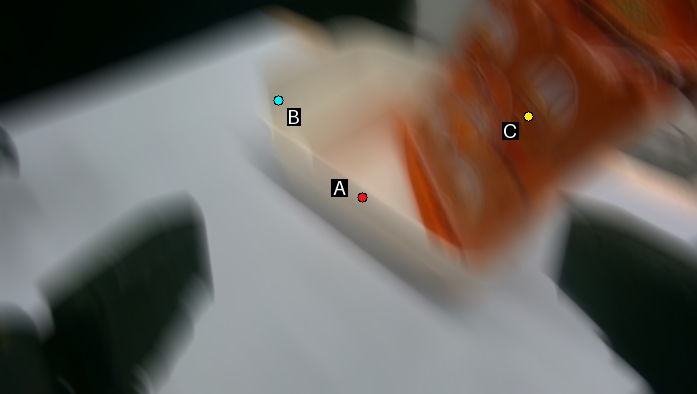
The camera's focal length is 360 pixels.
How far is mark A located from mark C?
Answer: distance from mark A to mark C is roughly 11.8 centimeters
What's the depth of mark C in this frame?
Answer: Relative to the camera, mark C sits at a depth of 21.3 centimeters.
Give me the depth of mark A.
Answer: The camera is separated from mark A by 25.7 centimeters.
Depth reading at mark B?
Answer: Mark B lies at roughly 31.5 centimeters from the camera.
